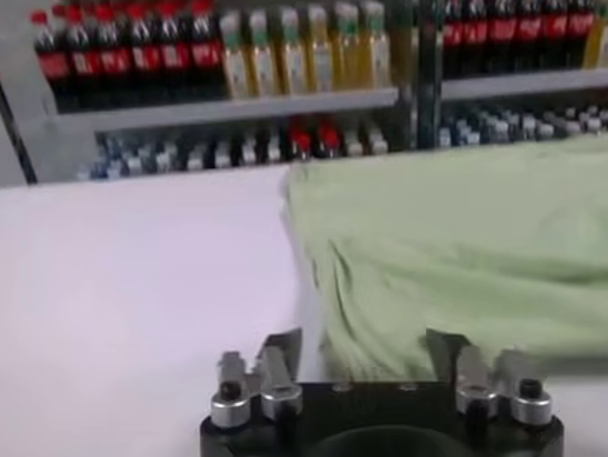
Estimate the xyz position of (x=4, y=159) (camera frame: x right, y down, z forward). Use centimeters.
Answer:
(-117.7, -27.1, 187.7)

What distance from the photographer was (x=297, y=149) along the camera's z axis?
125.2 cm

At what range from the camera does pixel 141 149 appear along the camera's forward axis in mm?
1304

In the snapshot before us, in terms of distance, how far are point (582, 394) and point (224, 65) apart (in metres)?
1.11

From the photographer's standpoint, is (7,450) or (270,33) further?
(270,33)

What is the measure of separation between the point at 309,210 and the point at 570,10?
113.9 cm

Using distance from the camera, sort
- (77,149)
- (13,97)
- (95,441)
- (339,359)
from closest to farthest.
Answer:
(95,441) → (339,359) → (13,97) → (77,149)

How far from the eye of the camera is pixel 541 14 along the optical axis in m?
1.12

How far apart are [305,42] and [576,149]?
0.83 metres

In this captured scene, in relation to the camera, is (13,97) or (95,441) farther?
(13,97)

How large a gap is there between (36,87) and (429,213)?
114.4 cm

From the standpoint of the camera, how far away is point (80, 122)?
3.854ft

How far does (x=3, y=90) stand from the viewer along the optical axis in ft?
3.53

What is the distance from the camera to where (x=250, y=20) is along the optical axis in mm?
1131

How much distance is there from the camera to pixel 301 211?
39.7cm

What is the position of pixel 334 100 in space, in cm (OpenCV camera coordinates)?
(7.9, -32.6, 116.1)

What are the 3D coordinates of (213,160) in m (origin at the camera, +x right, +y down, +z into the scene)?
(-0.256, -0.191, 1.318)

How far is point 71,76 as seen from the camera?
3.774 feet

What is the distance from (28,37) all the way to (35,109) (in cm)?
18.2

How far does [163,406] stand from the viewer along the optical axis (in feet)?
0.77

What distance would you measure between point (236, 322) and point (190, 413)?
0.07 m

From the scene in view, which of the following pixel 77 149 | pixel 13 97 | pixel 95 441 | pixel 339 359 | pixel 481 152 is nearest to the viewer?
pixel 95 441

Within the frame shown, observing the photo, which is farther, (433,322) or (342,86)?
(342,86)
